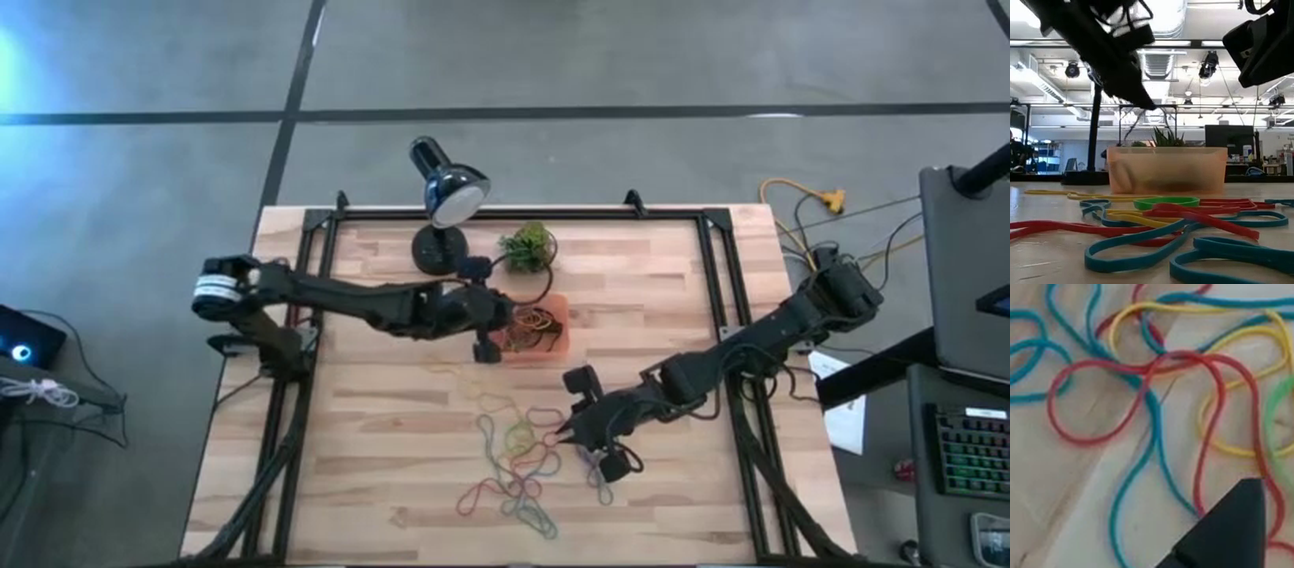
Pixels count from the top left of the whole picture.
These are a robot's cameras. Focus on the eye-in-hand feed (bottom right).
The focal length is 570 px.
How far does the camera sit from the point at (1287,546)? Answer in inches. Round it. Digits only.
8

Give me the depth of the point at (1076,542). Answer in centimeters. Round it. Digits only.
21

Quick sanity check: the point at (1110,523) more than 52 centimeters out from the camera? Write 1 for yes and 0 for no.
0

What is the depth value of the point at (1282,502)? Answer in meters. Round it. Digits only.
0.21

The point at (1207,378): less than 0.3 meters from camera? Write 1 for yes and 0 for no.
1

